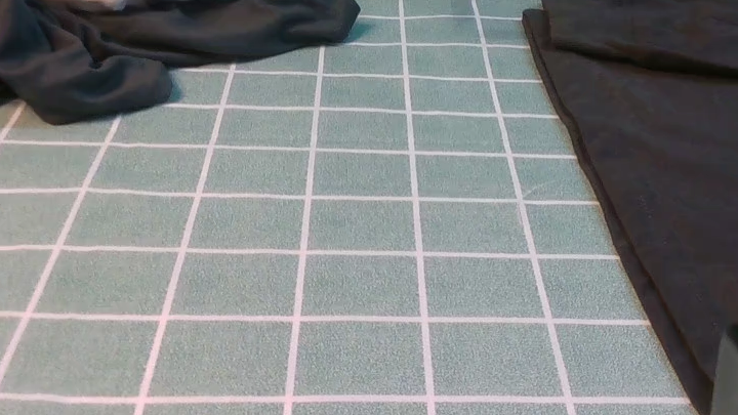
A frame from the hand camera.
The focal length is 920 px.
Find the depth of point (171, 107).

47.2 cm.

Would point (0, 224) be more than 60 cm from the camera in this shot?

Nope.

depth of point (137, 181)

41.9 cm.

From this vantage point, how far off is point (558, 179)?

42.9 cm.

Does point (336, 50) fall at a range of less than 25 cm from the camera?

Nope.

